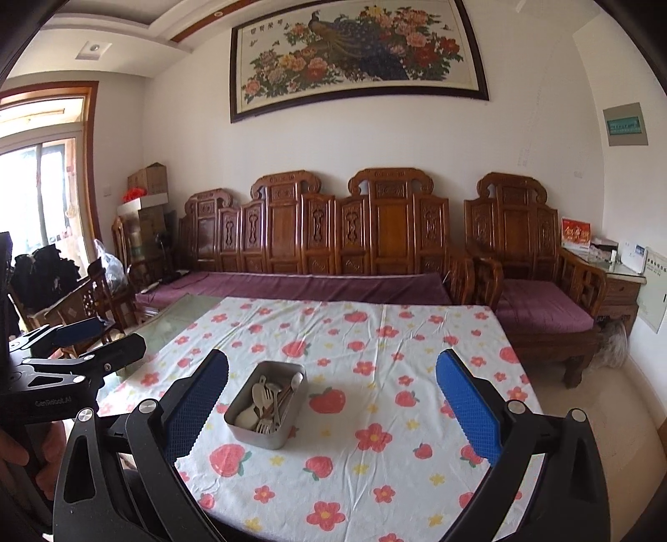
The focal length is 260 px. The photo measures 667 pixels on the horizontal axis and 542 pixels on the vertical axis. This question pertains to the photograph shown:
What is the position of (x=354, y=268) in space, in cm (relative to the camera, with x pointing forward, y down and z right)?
(159.0, -8.2, 13.9)

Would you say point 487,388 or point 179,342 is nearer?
point 487,388

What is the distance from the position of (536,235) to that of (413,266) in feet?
2.847

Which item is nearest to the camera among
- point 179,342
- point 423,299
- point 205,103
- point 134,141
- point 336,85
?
point 179,342

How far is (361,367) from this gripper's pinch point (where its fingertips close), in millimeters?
533

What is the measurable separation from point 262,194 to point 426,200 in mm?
1095

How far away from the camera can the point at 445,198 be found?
137.6 centimetres

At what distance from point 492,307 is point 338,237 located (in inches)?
39.23

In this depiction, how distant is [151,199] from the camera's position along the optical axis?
1684 mm

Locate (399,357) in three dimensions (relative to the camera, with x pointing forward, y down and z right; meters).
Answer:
(0.645, 0.202, 0.179)

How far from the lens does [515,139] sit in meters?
1.142

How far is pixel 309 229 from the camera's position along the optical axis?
5.366 feet

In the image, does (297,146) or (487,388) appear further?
(297,146)

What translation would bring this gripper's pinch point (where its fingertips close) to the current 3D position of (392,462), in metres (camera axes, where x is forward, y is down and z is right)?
(0.232, 0.281, 0.105)

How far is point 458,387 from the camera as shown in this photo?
0.304 ft

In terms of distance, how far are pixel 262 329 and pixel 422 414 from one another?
0.573 m

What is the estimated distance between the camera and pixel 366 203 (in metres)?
1.517

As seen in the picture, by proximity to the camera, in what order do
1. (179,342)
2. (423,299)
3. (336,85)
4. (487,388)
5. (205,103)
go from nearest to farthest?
(487,388) < (179,342) < (423,299) < (336,85) < (205,103)

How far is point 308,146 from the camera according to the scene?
5.035 feet

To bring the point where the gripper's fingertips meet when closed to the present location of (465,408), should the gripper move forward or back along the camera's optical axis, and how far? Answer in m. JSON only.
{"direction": "back", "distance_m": 0.045}

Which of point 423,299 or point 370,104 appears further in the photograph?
point 370,104

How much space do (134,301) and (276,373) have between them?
5.365ft

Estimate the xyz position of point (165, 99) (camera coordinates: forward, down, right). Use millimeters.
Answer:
(1633, -1776, -1627)

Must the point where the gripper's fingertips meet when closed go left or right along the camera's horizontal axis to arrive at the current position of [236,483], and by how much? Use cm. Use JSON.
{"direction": "left", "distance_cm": 16.7}

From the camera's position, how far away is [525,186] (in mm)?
1196

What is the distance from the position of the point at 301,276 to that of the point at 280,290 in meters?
0.225

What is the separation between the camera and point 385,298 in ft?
4.055
